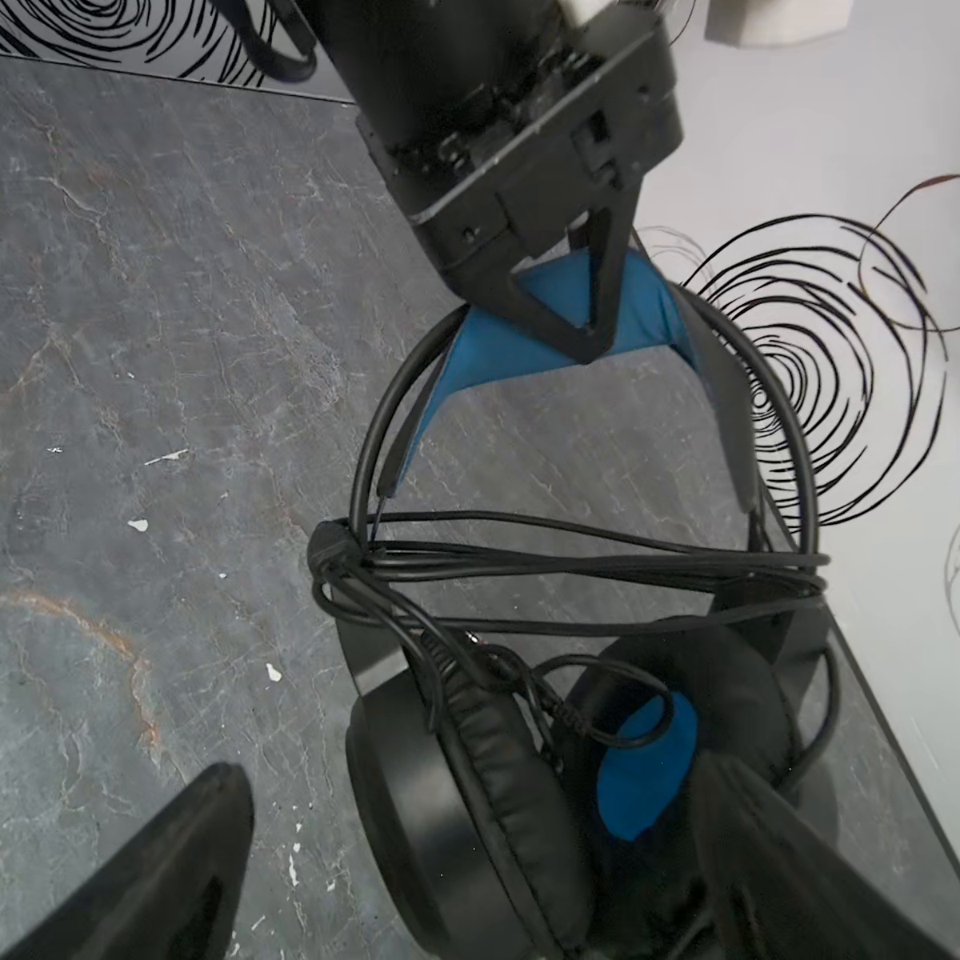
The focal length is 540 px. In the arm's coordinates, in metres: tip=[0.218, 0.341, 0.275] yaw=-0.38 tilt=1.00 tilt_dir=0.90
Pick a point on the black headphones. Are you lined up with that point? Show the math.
Black headphones: at (442, 781)
Spot straight below the gripper: (274, 777)
Error right in the picture ≈ 0.025 m
Error up in the picture ≈ -0.001 m
Picture right, in the arm's axes = (cos(yaw), sin(yaw)) = (cos(-0.38), sin(-0.38)) = (0.929, -0.371)
Picture up, in the arm's axes = (-sin(yaw), cos(yaw)) = (0.371, 0.929)
Move = error right × picture right + error up × picture up = 0.025 × (0.929, -0.371) + (-0.001) × (0.371, 0.929) = (0.023, -0.010) m
Goal = tip + move = (0.218, 0.341) + (0.023, -0.010) = (0.241, 0.331) m
Distance to move = √(0.023² + (-0.010)²) = 0.025 m
Lined up (within 0.02 m)? 0.025 ≥ 0.02, so no
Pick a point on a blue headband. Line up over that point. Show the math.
Blue headband: at (501, 341)
Spot straight below the gripper: (274, 777)
Error right in the picture ≈ 0.029 m
Error up in the picture ≈ 0.129 m
Picture right, in the arm's axes = (cos(yaw), sin(yaw)) = (cos(-0.38), sin(-0.38)) = (0.929, -0.371)
Picture up, in the arm's axes = (-sin(yaw), cos(yaw)) = (0.371, 0.929)
Move = error right × picture right + error up × picture up = 0.029 × (0.929, -0.371) + 0.129 × (0.371, 0.929) = (0.075, 0.109) m
Goal = tip + move = (0.218, 0.341) + (0.075, 0.109) = (0.293, 0.450) m
Distance to move = √(0.075² + 0.109²) = 0.132 m
Lined up to begin with (within 0.02 m)? 0.132 ≥ 0.02, so no
